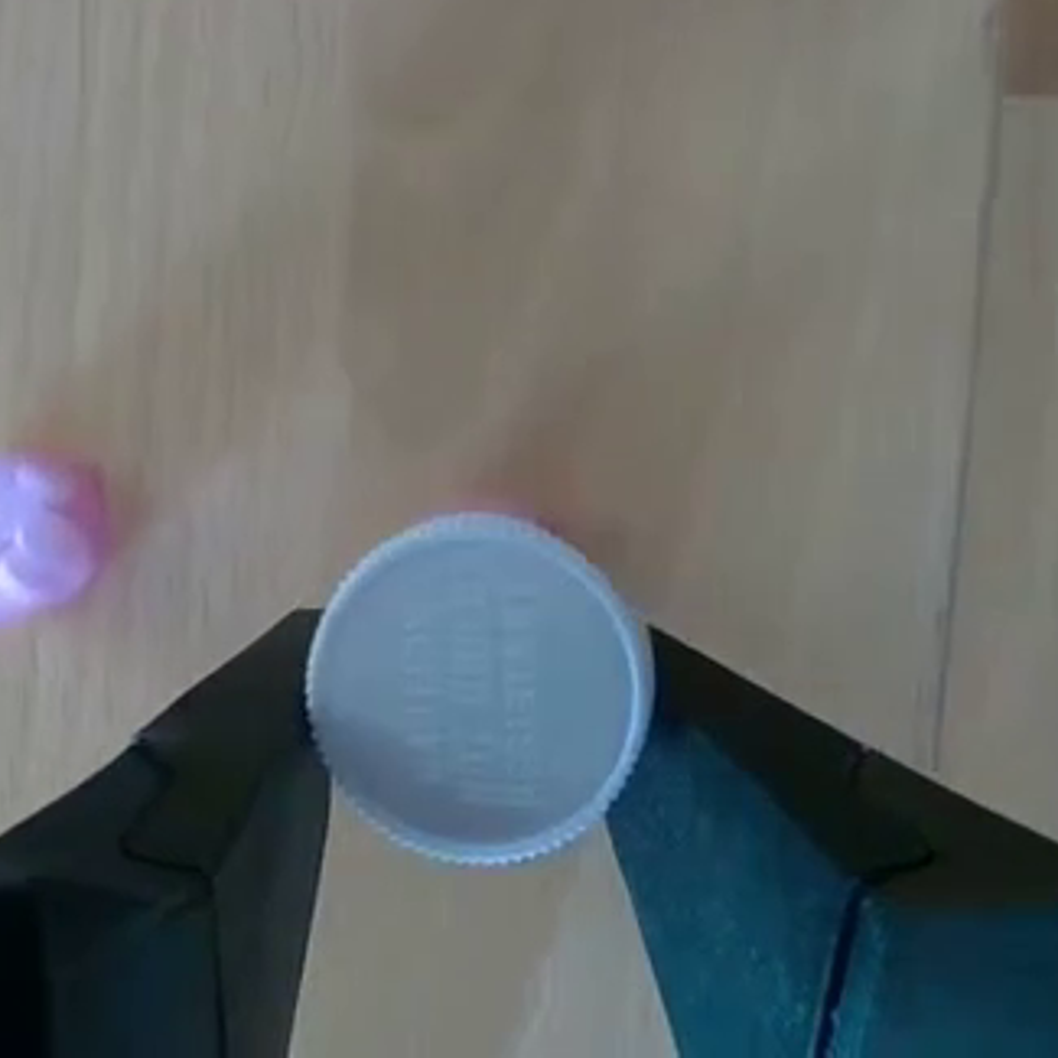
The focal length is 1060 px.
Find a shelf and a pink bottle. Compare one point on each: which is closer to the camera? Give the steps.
Shelf: pixel (317, 249), depth: about 14.4 cm
Pink bottle: pixel (476, 688), depth: about 8.2 cm
Comparison: 8.2 < 14.4
Closer to the camera: pink bottle
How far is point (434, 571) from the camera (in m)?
0.083
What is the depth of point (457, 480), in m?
0.143
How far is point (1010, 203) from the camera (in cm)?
26.2
